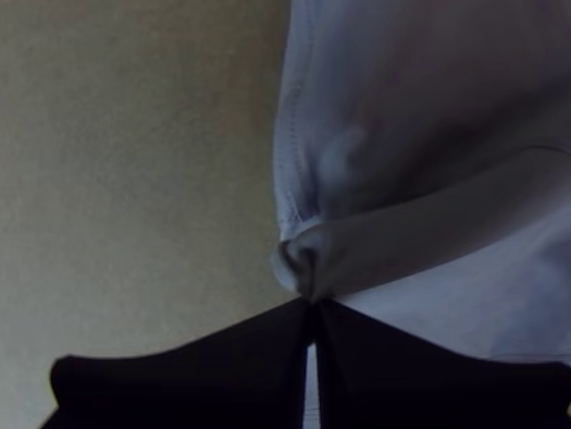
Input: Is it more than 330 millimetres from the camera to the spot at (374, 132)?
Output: No
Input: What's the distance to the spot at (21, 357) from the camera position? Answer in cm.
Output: 15.8 centimetres
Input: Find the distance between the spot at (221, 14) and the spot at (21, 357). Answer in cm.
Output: 20.0 centimetres
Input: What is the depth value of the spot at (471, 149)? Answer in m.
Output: 0.139 metres
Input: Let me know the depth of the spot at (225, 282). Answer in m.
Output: 0.151 metres
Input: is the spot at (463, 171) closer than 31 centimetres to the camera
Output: Yes
